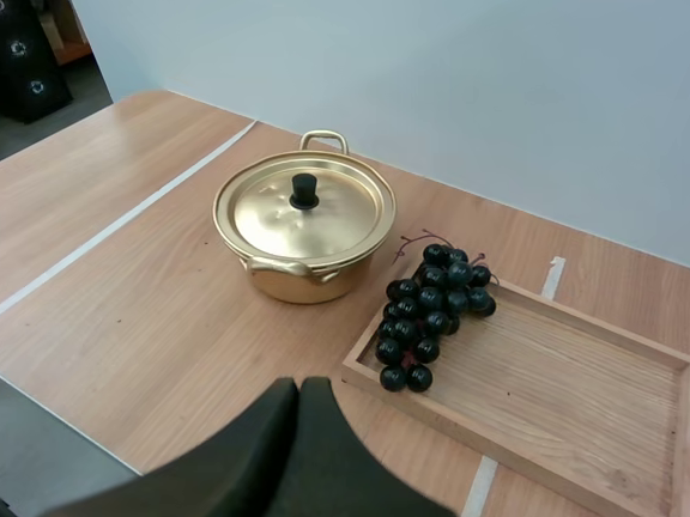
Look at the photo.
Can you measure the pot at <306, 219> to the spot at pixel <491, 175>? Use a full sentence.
The real-world distance between the pot at <306, 219> and the spot at pixel <491, 175> is approximately 253 mm.
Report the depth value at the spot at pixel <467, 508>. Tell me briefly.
The depth of the spot at pixel <467, 508> is 318 mm.
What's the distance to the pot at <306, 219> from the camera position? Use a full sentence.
In camera coordinates, the pot at <306, 219> has a depth of 417 mm.
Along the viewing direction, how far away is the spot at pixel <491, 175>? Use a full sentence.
From the look of it, the spot at pixel <491, 175> is 547 mm from the camera.
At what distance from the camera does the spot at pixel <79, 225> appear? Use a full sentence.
The range from the camera to the spot at pixel <79, 225> is 518 mm.
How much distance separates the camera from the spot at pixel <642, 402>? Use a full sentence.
The spot at pixel <642, 402> is at a depth of 367 mm.
